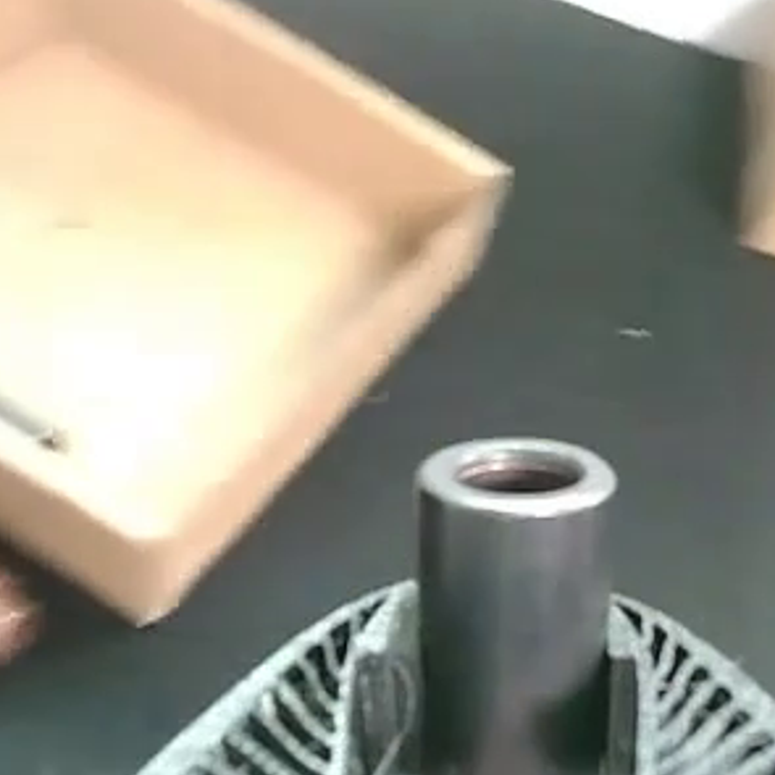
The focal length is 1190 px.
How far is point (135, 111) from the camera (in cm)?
38.4
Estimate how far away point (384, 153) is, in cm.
36.0
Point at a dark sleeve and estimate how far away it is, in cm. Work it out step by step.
Position in the image: (513, 673)
Endpoints: (419, 638), (605, 638)
Size in the image = 605 - 419 = 186 px
Actual size ≈ 1.9 cm
Depth = focal length × actual size / size in the image = 1190 × 1.9 / 186 = 12.2 cm
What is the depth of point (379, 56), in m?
0.45
